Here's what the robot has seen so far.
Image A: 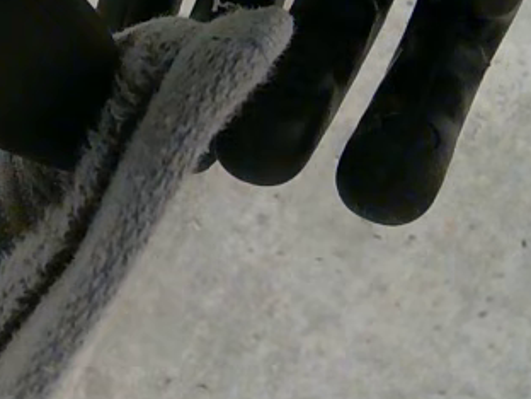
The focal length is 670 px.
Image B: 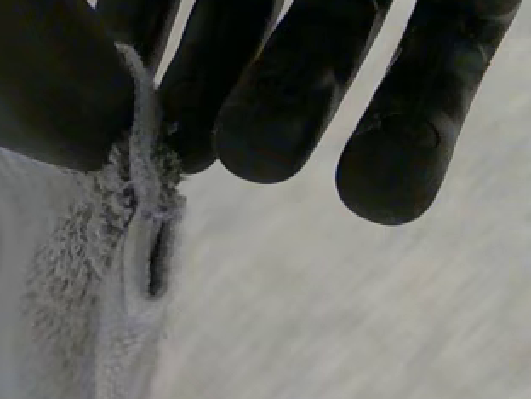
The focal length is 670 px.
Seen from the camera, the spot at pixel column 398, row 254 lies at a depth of fifty-five centimetres.
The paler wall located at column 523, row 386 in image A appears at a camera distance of sixty-five centimetres.
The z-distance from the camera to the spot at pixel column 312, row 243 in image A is sixty-nine centimetres.
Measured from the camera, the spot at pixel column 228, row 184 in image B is fifty-six centimetres away.
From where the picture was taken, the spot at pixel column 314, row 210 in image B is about fifty-five centimetres away.
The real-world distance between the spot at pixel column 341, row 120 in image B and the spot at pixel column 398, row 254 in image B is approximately twelve centimetres.
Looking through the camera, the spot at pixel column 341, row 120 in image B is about fifty-six centimetres away.
